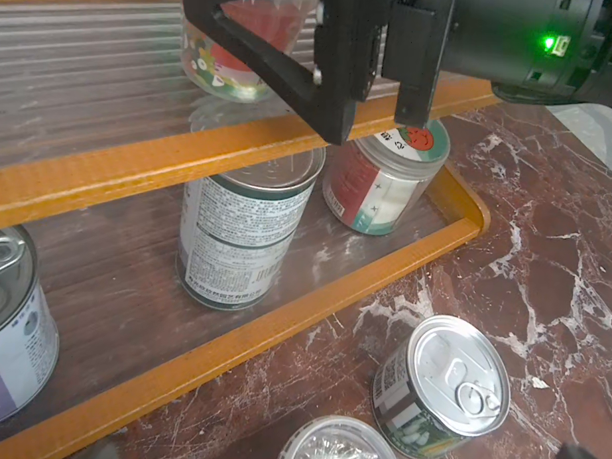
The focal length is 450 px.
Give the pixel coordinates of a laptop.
no laptop in this image
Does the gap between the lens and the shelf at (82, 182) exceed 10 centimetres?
yes
